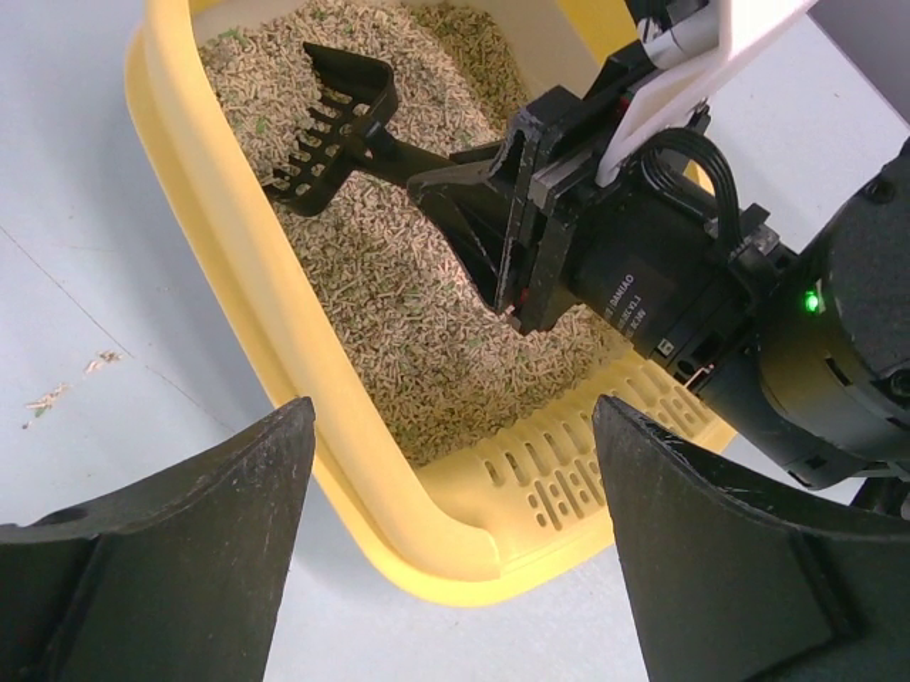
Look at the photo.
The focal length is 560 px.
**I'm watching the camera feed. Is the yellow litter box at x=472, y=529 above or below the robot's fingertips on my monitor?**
below

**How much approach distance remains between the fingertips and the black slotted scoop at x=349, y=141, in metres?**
0.189 m

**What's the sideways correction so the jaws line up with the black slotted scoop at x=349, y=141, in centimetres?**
5.6 cm left

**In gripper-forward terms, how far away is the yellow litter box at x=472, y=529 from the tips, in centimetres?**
1.4 cm

